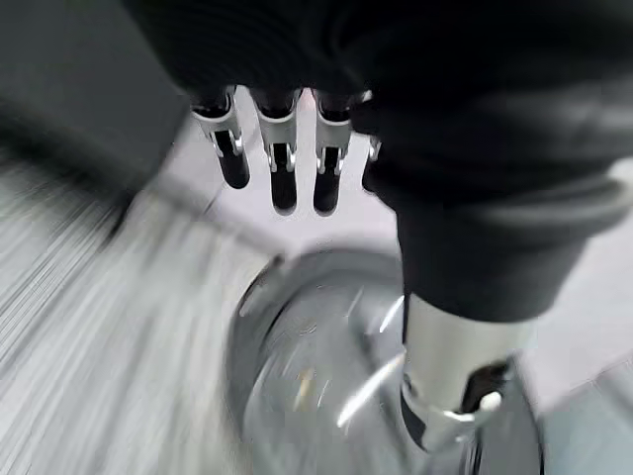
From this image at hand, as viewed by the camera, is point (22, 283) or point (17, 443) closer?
point (17, 443)

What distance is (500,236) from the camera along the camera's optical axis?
6.3 centimetres

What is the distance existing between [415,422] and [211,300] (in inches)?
37.40

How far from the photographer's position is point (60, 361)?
0.598 m

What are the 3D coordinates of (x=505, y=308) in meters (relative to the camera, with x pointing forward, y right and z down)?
(0.072, 0.043, 0.013)

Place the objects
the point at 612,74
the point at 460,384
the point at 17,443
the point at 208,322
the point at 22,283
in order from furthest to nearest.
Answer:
the point at 208,322 > the point at 22,283 > the point at 17,443 > the point at 460,384 > the point at 612,74

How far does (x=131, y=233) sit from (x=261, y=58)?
1064 millimetres

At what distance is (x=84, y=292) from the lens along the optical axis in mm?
728

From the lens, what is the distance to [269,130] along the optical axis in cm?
14.8

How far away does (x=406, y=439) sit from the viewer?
1.269 feet

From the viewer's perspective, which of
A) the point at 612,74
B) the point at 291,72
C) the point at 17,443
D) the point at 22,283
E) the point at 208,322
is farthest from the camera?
the point at 208,322

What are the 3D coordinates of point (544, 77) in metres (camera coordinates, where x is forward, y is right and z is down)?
(0.046, 0.033, -0.026)

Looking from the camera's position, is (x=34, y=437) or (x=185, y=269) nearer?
(x=34, y=437)

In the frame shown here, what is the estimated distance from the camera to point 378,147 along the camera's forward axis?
0.077 metres

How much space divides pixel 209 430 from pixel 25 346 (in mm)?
390

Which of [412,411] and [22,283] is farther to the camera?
[22,283]

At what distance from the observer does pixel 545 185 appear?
0.057 m

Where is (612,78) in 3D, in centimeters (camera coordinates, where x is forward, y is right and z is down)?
(4.6, 4.4, -2.6)

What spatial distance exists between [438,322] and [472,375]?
19mm

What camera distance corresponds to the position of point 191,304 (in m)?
0.915

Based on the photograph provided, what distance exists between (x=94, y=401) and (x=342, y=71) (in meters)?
0.752

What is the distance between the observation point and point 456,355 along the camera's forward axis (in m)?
0.083

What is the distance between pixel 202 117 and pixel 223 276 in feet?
3.352
